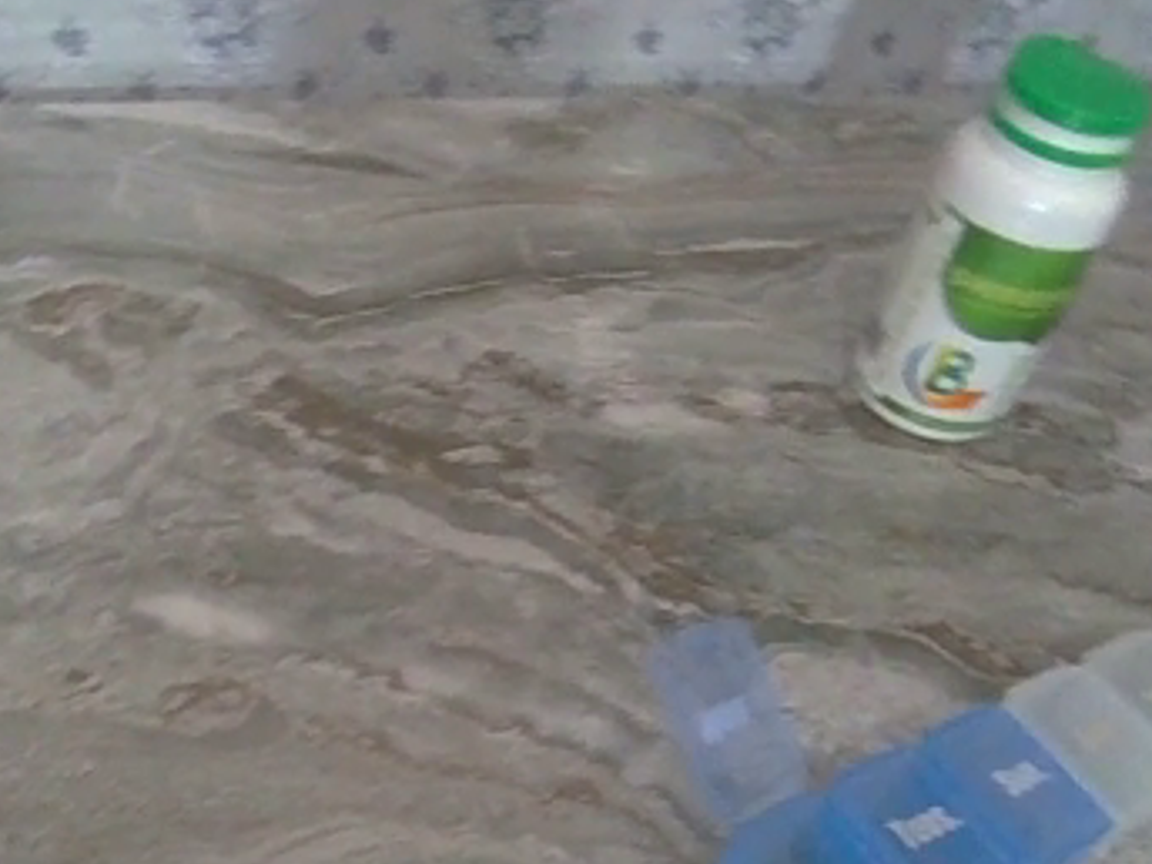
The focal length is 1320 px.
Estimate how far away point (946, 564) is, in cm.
37.2
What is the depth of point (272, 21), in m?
0.49
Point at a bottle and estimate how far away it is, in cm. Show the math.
Position in the image: (1029, 192)
Endpoints: (927, 204), (1077, 279)
Apparent size = √((1077 - 927)² + (279 - 204)²) = 168 px
Real size ≈ 4.6 cm
Distance = focal length · real size / apparent size = 1320 · 4.6 / 168 = 36.1 cm
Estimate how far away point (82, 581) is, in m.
0.32
